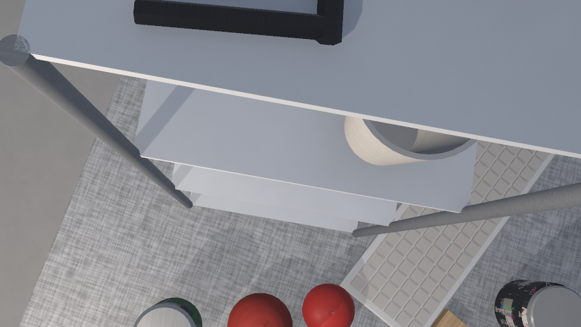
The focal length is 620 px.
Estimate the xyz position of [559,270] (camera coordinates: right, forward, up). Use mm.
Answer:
(375, 870, -149)

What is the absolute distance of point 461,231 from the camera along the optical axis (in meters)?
0.853

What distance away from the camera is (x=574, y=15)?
0.218 meters

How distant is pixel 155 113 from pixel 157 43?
219 millimetres

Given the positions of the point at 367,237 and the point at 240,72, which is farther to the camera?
the point at 367,237

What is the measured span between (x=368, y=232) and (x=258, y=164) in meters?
0.352

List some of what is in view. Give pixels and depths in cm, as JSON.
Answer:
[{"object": "hex key", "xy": [246, 19], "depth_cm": 20.1}]

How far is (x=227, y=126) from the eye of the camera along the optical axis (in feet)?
1.383

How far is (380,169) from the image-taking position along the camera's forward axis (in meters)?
0.425

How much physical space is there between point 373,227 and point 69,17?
54.9 cm

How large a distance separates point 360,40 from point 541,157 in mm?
740

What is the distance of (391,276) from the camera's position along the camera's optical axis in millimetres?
836

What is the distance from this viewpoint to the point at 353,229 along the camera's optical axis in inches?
33.49

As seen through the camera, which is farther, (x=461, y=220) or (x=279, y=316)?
(x=279, y=316)

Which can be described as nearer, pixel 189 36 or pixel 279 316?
pixel 189 36

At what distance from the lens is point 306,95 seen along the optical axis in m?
0.207

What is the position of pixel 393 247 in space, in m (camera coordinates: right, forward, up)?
(0.139, 0.843, -0.113)
